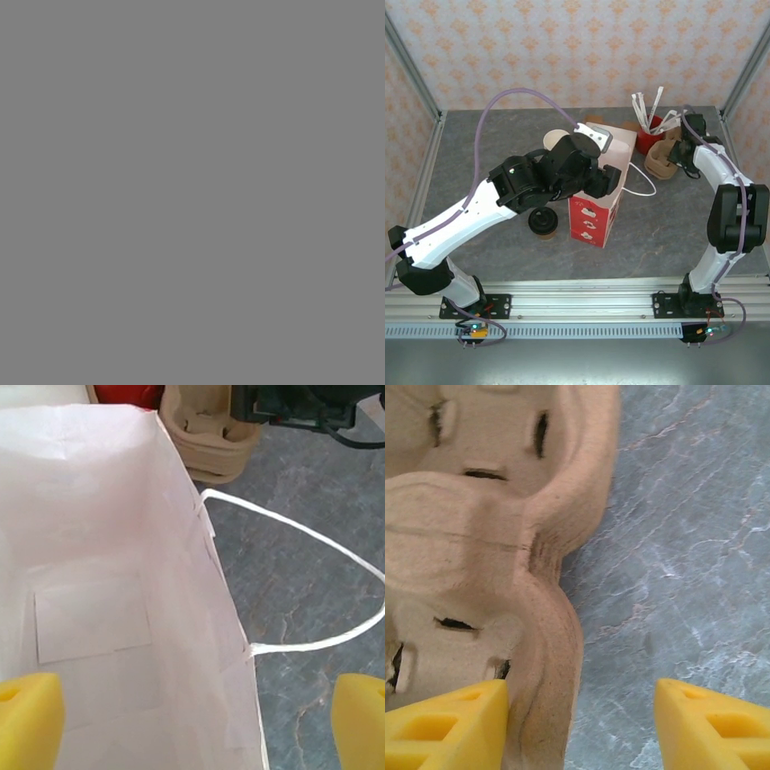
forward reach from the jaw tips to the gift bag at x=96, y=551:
28cm
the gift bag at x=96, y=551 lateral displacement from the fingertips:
left by 9cm
